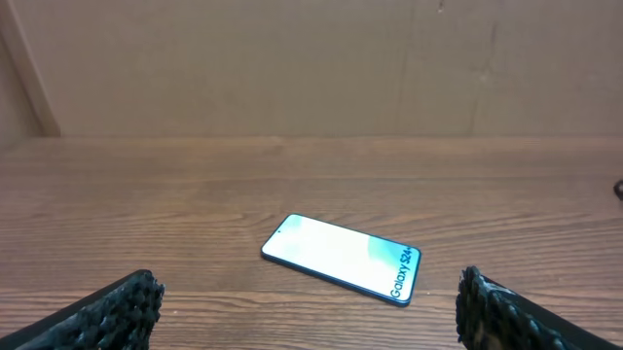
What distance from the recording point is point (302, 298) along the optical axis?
293 mm

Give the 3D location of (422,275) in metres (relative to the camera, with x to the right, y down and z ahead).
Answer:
(0.110, 0.100, 0.314)

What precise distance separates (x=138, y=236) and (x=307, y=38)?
0.40 metres

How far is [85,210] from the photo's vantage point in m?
0.42

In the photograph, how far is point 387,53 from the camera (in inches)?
21.74

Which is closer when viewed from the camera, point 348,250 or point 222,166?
point 348,250

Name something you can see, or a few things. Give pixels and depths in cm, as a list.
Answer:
- brown cardboard wall (291, 67): 56.6 cm

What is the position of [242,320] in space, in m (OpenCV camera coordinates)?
(-0.061, 0.126, 0.274)

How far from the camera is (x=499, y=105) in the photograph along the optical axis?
1.945 ft

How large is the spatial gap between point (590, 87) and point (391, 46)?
14.93 inches

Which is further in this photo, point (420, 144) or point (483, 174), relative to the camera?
point (420, 144)

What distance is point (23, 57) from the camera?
1.847ft

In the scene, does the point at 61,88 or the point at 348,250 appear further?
the point at 61,88

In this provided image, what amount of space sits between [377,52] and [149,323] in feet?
1.81

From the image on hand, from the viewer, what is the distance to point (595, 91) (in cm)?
57.8

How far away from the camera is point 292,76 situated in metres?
0.57

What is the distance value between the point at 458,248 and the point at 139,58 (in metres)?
0.59

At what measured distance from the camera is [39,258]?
34.1 centimetres
